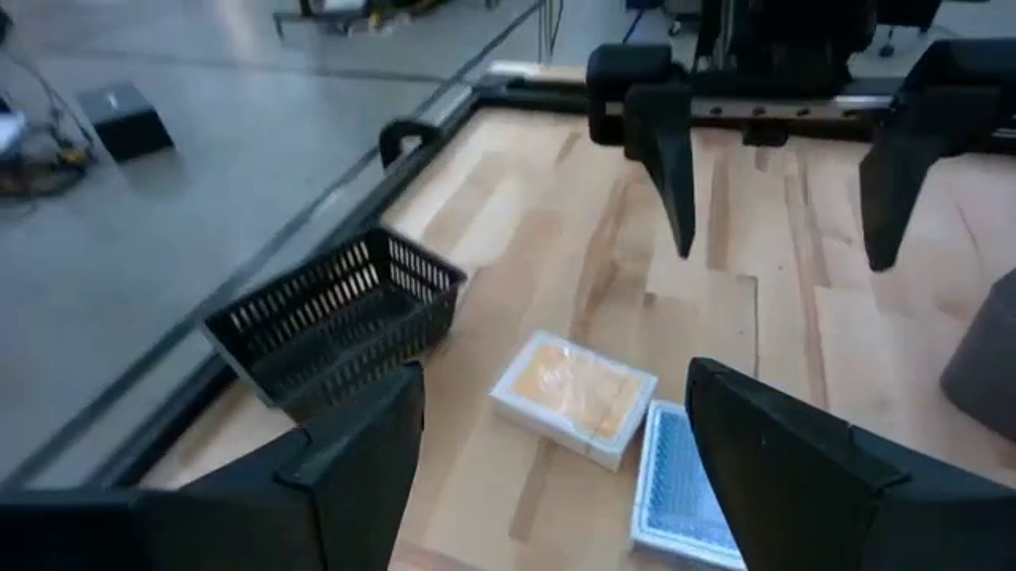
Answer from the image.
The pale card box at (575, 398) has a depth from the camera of 327 millimeters.
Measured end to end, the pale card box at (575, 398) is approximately 94 millimeters.
